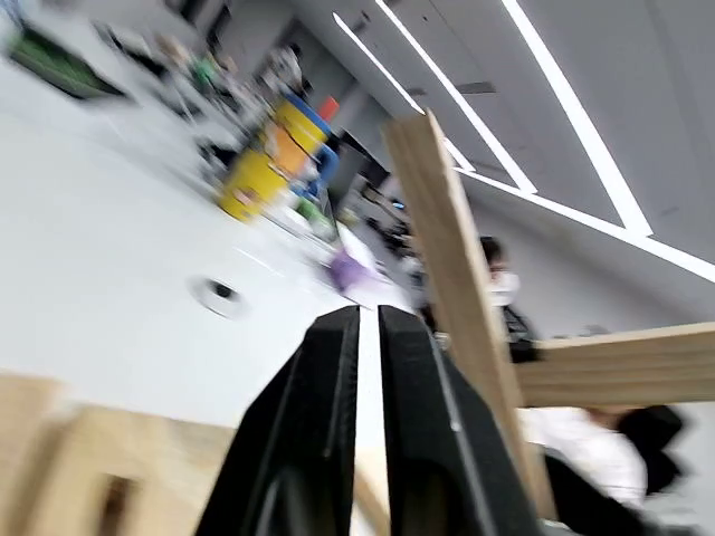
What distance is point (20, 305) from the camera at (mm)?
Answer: 186
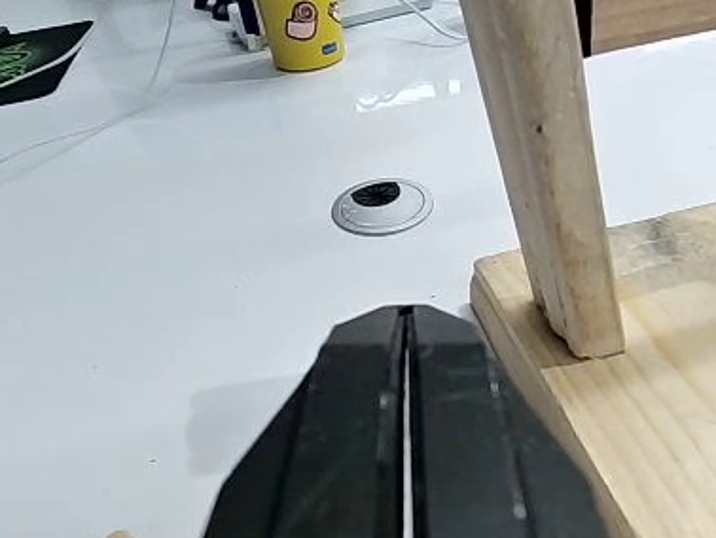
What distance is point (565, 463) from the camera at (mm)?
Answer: 61
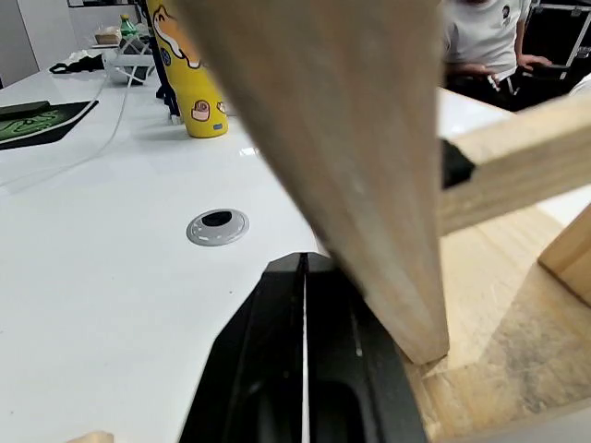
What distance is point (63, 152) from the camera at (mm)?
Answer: 433
